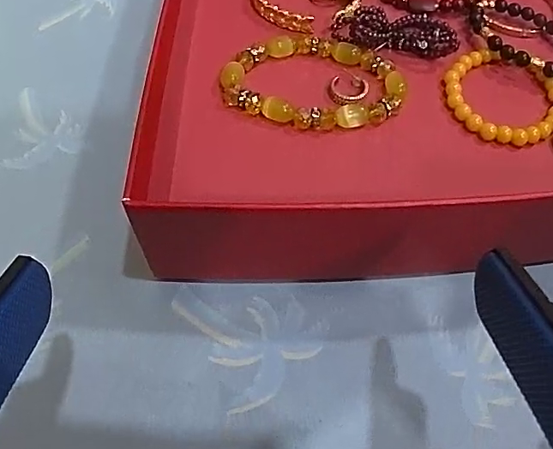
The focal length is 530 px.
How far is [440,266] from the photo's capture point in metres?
0.174

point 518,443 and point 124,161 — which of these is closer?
point 518,443

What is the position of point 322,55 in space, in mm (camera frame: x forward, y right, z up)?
(236, 22, 78)

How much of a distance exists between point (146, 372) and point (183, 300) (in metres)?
0.028

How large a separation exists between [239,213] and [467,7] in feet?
0.642

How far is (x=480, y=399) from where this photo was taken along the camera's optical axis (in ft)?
0.528

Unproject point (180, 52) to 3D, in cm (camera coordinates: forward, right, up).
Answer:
(21.3, -4.1, 7.2)

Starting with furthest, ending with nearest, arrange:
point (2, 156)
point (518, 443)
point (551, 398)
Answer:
point (2, 156) > point (518, 443) > point (551, 398)

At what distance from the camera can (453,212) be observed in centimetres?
14.2

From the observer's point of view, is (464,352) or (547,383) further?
(464,352)

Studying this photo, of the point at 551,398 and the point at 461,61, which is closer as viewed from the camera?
the point at 551,398

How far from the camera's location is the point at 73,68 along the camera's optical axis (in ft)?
0.757

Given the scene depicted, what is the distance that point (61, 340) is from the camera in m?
0.167

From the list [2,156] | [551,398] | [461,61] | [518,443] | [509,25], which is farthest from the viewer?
[509,25]

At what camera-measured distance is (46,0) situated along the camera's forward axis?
258mm

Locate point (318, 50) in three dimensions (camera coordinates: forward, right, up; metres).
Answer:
(0.234, 0.020, 0.080)

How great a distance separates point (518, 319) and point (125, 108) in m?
0.182

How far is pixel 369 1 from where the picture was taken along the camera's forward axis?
0.862 ft

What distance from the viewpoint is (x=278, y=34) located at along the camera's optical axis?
0.246 meters

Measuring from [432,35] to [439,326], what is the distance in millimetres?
144

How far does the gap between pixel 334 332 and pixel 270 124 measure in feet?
0.297

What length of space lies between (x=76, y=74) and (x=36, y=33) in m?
0.045

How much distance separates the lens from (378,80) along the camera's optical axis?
9.04 inches
